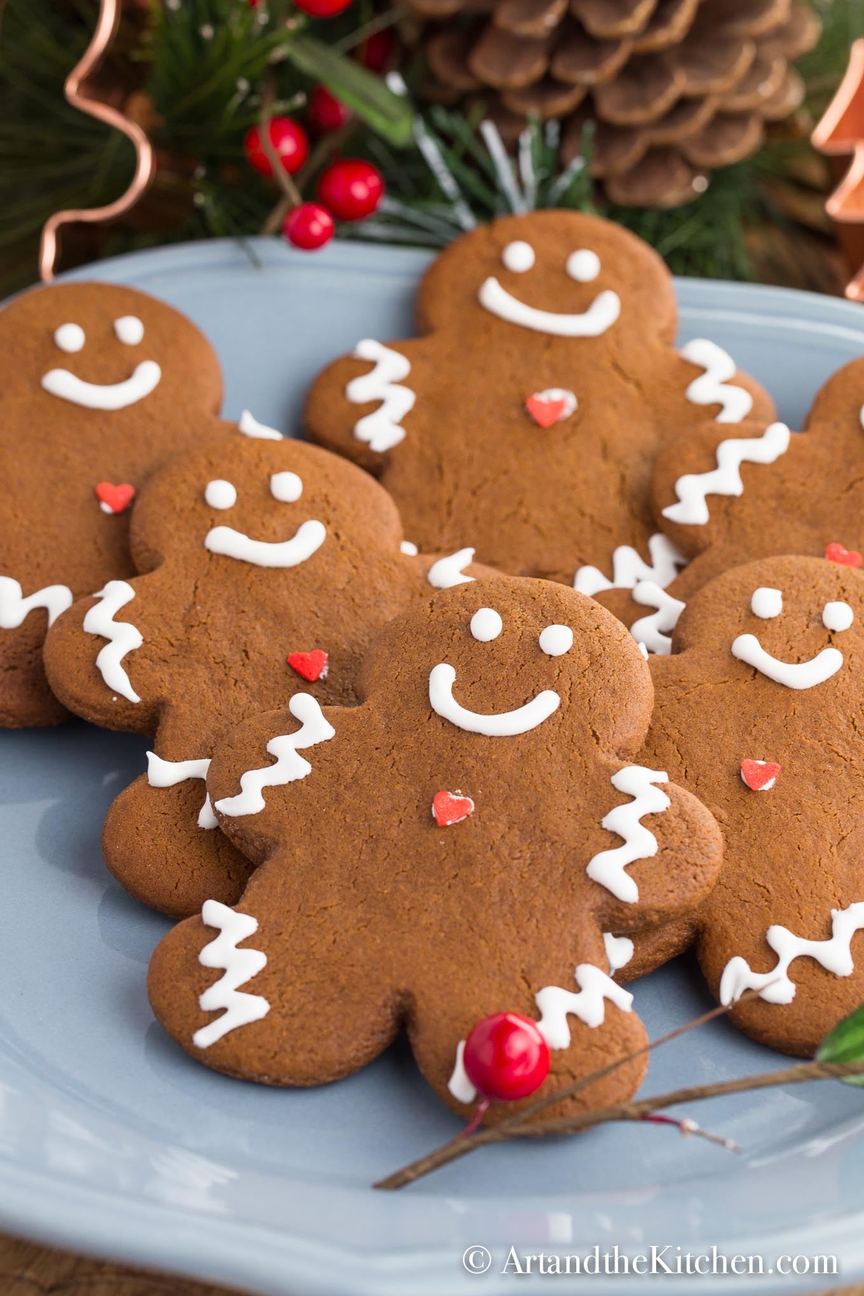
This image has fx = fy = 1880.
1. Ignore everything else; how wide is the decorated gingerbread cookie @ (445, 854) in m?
0.082
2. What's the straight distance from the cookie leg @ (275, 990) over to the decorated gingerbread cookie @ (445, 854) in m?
0.034
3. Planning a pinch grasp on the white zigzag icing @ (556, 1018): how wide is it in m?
0.010
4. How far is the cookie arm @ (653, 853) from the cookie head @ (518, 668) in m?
0.040
